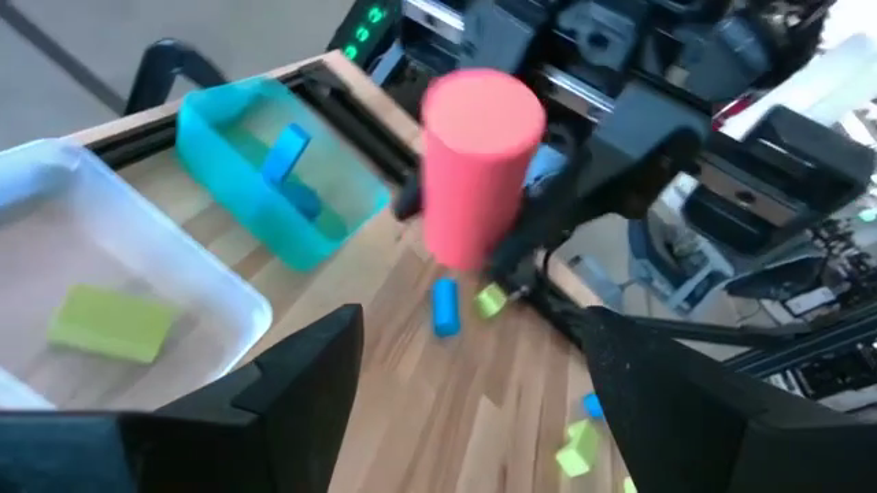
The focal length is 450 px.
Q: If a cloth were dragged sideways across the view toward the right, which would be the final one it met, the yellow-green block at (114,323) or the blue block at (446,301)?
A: The blue block
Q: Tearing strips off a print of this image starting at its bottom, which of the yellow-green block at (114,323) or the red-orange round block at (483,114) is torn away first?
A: The yellow-green block
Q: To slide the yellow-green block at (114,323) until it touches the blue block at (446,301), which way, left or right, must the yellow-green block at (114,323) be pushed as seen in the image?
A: Right
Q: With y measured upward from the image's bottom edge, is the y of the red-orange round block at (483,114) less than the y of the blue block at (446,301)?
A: No
